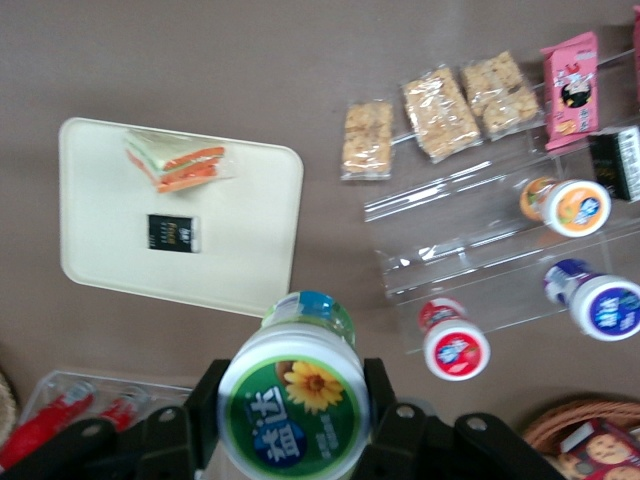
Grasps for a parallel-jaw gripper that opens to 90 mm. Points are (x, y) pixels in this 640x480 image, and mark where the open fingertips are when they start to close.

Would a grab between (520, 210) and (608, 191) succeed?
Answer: Yes

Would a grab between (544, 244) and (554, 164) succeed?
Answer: Yes

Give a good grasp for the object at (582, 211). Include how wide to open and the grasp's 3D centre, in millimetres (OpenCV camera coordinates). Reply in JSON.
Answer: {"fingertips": [[551, 240], [577, 170]], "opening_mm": 76, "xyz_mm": [250, -36, 399]}

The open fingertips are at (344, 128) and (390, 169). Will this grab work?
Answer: No

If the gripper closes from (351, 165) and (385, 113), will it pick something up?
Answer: No

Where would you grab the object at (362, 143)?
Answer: [[337, 137], [399, 141]]

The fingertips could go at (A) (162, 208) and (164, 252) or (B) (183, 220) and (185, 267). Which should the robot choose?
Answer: A

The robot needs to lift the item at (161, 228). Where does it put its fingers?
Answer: [[176, 207], [177, 254]]

